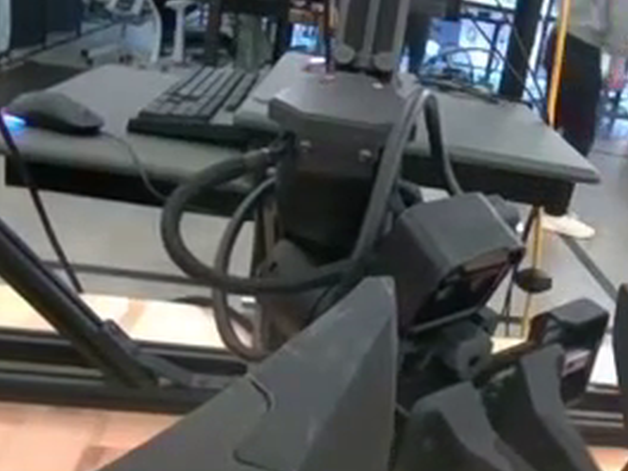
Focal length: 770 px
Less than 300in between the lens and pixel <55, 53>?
Yes.

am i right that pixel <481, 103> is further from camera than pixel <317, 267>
Yes.

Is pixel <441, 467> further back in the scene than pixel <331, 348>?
Yes.

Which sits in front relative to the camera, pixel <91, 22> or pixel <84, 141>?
pixel <84, 141>

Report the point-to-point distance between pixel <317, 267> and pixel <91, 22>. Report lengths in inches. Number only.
228.5

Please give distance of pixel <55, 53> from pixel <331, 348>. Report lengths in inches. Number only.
225.6

